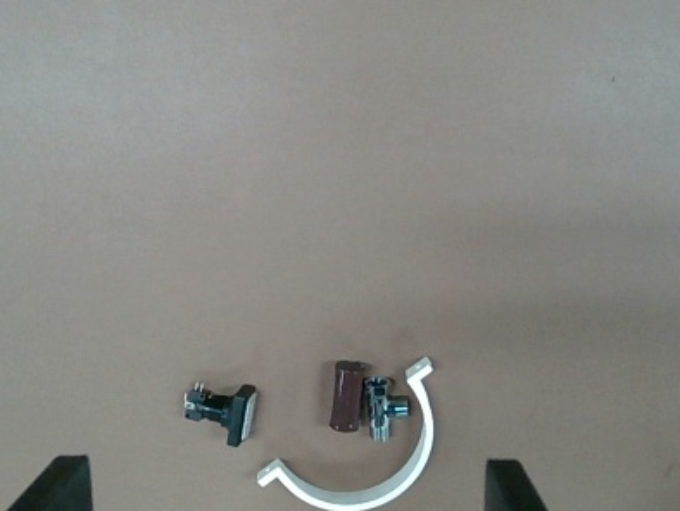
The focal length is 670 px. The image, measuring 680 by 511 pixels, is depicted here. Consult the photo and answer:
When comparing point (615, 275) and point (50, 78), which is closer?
point (50, 78)

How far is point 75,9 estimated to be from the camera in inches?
22.67

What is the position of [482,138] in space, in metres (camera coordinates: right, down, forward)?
(0.129, -0.106, 0.605)

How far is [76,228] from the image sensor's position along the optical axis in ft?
1.998

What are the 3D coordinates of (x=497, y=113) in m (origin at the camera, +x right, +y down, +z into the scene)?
(0.142, -0.128, 0.602)

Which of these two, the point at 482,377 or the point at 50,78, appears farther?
the point at 482,377

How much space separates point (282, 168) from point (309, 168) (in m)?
0.025

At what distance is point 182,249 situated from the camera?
61.5 centimetres

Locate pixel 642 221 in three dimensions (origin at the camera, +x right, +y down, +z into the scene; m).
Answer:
(0.281, -0.032, 0.622)

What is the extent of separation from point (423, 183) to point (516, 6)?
0.577 ft

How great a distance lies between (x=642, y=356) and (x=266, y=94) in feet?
1.419

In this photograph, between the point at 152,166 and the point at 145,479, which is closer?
the point at 152,166

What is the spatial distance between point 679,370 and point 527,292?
0.171m

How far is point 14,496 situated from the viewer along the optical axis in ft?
2.134

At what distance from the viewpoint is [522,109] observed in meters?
0.602

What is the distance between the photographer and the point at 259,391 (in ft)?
2.099

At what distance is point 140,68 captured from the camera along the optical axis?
58.6cm

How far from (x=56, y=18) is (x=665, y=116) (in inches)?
21.72

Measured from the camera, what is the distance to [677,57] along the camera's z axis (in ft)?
1.962

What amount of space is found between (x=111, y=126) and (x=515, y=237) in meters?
0.381

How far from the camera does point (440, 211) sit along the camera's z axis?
24.23 inches
